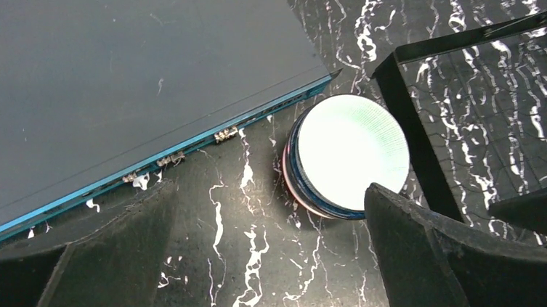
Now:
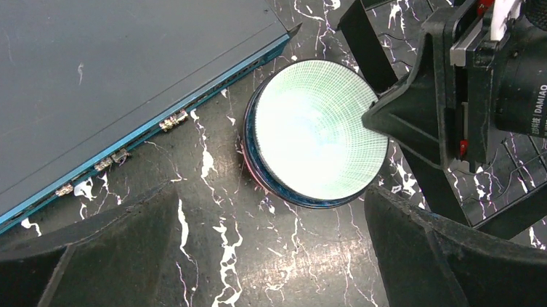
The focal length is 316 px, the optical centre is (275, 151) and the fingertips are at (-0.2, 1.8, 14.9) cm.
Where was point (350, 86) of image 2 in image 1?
[379, 120]
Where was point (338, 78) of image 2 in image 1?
[369, 112]
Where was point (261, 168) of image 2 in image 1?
[299, 178]
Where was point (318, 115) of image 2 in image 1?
[352, 141]
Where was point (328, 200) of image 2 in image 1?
[354, 211]
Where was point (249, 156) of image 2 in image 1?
[288, 169]
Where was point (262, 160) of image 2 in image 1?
[301, 170]
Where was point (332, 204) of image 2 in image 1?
[356, 215]
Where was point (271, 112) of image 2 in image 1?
[313, 132]
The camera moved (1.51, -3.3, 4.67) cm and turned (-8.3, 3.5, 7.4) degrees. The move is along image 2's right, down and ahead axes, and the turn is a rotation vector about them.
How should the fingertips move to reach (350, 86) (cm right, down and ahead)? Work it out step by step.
Match in image 1: (379, 120)
Lens distortion: small
Corrected for the turn = (379, 120) rotated by (8.3, -3.5, -7.4) degrees = (353, 62)
Parallax in y = 62 - 86 = -24 px
Pixels from centre = 62 - 151 = -89 px
Depth = (focal length × move down - pixels from centre × move ahead) / parallax = (316 × (-3.3) - (-89) × 4.67) / (-24) = (-1042.8 - (-415.63)) / (-24) = -627.17 / (-24) = 26.1 cm
Right of the camera = (x - centre x) × depth / focal length = (350 - 275) × 26.1 / 316 = 6.2 cm
Down from the camera = (y - centre y) × depth / focal length = (86 - 151) × 26.1 / 316 = -5.4 cm
From the fingertips = (right, down, depth) - fingertips = (6.2, -5.4, 26.1) - (-0.2, 1.8, 14.9) = (6.4, -7.2, 11.2) cm
Is that point where the fingertips would close? no
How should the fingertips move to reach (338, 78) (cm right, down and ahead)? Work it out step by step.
Match in image 1: (369, 112)
Lens distortion: small
Corrected for the turn = (369, 112) rotated by (8.3, -3.5, -7.4) degrees = (342, 55)
Parallax in y = 55 - 78 = -23 px
Pixels from centre = 55 - 151 = -96 px
Depth = (focal length × move down - pixels from centre × move ahead) / parallax = (316 × (-3.3) - (-96) × 4.67) / (-23) = (-1042.8 - (-448.32)) / (-23) = -594.48 / (-23) = 25.8 cm
Right of the camera = (x - centre x) × depth / focal length = (338 - 275) × 25.8 / 316 = 5.1 cm
Down from the camera = (y - centre y) × depth / focal length = (78 - 151) × 25.8 / 316 = -6.0 cm
From the fingertips = (right, down, depth) - fingertips = (5.1, -6.0, 25.8) - (-0.2, 1.8, 14.9) = (5.3, -7.8, 10.9) cm
Is that point where the fingertips would close? no
